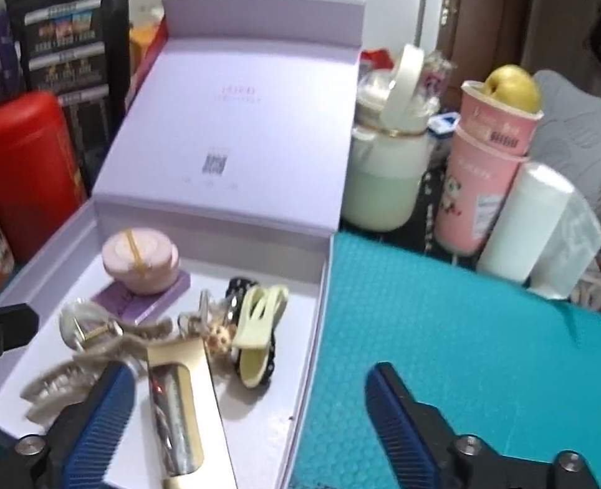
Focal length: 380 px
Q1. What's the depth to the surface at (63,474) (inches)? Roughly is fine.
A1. It's roughly 2 in from the lens.

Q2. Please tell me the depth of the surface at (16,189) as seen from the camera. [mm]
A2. That's 265 mm.

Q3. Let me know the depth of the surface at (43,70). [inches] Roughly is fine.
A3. Around 12 in.

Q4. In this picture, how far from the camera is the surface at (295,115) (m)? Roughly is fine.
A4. Roughly 0.34 m from the viewpoint.

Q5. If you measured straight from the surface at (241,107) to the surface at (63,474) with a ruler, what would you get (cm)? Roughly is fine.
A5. Around 33 cm, point to point.

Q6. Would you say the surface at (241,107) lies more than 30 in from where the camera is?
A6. no

